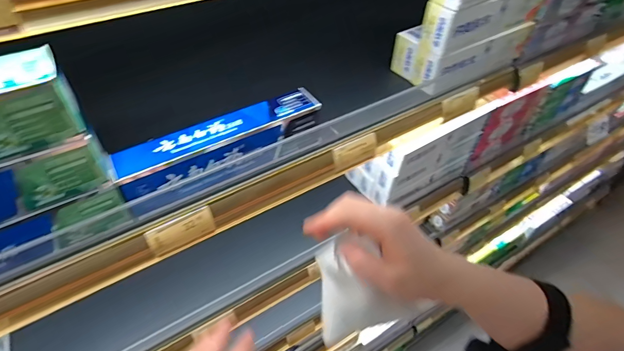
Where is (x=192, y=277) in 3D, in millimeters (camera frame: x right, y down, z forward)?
(-231, 196, 715)

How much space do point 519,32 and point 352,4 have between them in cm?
26.2

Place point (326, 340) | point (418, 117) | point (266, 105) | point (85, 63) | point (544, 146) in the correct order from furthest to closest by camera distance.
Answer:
point (544, 146) > point (85, 63) > point (418, 117) > point (266, 105) > point (326, 340)

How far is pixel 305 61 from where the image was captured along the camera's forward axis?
61.2 centimetres

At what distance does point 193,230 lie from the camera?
39.0cm

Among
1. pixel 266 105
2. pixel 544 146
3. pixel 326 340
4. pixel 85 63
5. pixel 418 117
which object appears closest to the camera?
pixel 326 340

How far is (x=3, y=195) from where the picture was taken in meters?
0.276

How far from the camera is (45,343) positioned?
567 mm

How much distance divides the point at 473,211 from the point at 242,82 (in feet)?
2.359

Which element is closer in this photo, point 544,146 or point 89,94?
point 89,94

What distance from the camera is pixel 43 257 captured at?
33.0cm

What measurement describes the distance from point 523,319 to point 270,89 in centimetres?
51.7

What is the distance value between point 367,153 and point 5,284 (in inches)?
15.59

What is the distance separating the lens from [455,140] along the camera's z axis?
2.233 ft

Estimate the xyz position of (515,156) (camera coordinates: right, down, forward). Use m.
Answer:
(0.498, -0.047, 0.898)

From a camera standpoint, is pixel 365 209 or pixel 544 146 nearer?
pixel 365 209

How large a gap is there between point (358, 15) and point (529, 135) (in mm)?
630

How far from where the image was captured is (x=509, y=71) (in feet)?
1.953

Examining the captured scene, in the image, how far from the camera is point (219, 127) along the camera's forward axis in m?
0.376

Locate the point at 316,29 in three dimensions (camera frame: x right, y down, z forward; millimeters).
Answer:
(7, -233, 571)

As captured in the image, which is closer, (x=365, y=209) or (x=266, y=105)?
(x=365, y=209)

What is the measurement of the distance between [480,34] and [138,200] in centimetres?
48.0

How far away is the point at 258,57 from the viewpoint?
64.9 cm
